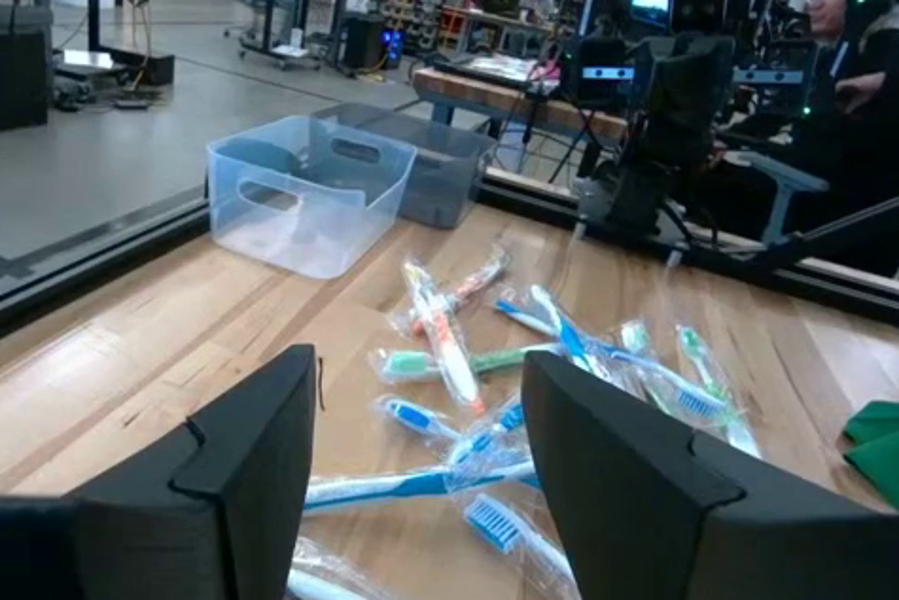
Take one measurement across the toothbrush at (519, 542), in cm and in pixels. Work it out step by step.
Actual size ≈ 5.3 cm
Edges: (472, 501), (563, 579)
Size in pixels = √((563 - 472)² + (579 - 501)²) = 120 px
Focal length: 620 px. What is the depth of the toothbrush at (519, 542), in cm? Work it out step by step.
Distance = focal length × actual size / size in pixels = 620 × 5.3 / 120 = 27.4 cm
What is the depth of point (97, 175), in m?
2.91
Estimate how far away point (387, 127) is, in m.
0.74
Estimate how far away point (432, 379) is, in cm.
41.1
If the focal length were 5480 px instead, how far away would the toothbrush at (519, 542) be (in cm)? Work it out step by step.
Distance = focal length × actual size / size in pixels = 5480 × 5.3 / 120 = 242.0 cm
